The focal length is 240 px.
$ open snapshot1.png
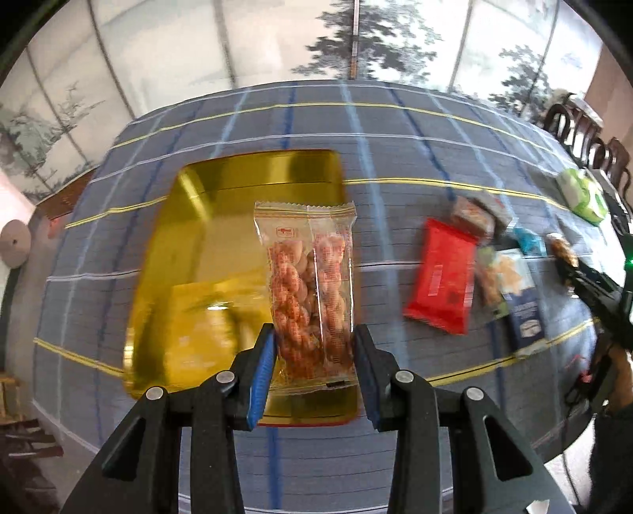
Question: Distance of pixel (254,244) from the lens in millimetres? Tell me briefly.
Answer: Estimated at 236 mm.

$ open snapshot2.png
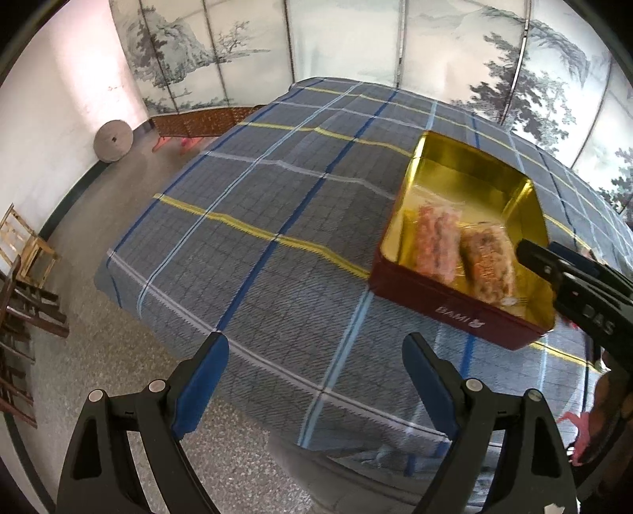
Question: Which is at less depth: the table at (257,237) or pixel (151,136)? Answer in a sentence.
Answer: The table at (257,237) is closer.

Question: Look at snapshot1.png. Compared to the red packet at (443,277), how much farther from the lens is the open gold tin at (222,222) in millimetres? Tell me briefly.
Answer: Roughly 50 mm.

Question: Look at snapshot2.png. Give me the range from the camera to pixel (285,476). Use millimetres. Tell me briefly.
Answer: Approximately 562 mm.

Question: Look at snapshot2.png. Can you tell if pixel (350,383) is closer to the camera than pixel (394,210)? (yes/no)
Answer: yes

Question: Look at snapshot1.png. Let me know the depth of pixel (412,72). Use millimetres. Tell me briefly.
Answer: Somewhere near 725 mm.

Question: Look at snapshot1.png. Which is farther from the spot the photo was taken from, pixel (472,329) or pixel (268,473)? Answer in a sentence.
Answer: Pixel (472,329) is farther.

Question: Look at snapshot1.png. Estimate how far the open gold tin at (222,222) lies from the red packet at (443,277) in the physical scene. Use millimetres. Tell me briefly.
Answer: Somewhere around 231 mm.

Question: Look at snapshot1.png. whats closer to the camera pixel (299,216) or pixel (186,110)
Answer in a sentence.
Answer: Pixel (299,216) is nearer the lens.

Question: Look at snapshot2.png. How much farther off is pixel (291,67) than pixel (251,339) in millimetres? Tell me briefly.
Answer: About 688 mm further away.

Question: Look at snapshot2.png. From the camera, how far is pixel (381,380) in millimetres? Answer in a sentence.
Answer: Its depth is about 161 mm.

